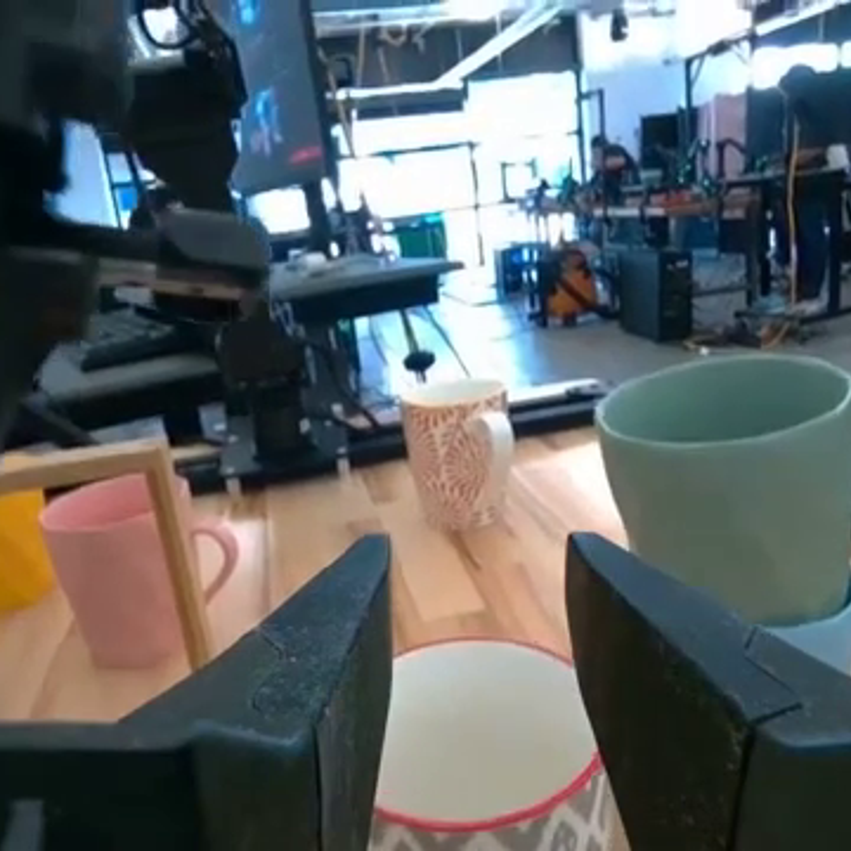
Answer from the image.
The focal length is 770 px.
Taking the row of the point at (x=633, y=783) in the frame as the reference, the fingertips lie above it.
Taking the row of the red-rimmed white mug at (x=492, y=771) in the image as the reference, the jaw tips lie above it.
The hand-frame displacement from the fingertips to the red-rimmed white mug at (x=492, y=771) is 10 millimetres to the right, 101 millimetres down and 63 millimetres forward.
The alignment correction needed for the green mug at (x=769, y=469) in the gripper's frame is 101 millimetres to the right and 41 millimetres down.
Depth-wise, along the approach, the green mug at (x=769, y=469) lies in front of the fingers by 128 millimetres.
